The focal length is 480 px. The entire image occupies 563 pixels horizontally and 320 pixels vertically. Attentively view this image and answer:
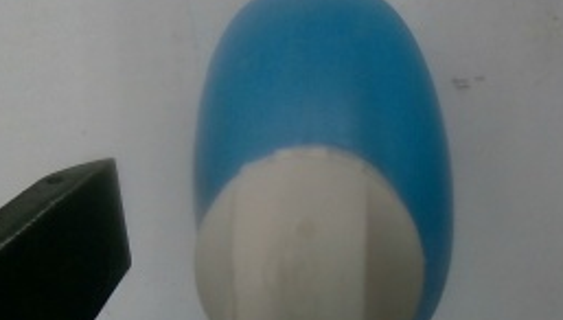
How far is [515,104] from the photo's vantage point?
0.766ft

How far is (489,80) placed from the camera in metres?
0.234

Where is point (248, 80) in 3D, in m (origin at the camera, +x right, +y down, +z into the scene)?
(-0.006, -0.015, 0.091)

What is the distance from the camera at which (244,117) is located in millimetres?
87

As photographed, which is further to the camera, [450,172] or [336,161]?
[450,172]

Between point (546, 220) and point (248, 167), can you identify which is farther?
point (546, 220)

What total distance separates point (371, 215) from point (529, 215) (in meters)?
0.211

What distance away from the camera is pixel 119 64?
0.262m

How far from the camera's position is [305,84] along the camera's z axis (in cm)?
8.7

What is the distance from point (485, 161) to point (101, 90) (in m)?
0.208

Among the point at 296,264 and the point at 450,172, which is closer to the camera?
the point at 296,264

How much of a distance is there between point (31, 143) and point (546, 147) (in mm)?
279

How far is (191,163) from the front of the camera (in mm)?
262

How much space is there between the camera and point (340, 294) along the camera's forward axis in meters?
0.061

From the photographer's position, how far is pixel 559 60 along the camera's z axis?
0.227m

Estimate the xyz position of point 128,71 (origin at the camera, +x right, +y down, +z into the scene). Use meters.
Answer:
(-0.082, -0.048, 0.262)

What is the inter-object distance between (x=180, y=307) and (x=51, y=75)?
14.8 centimetres
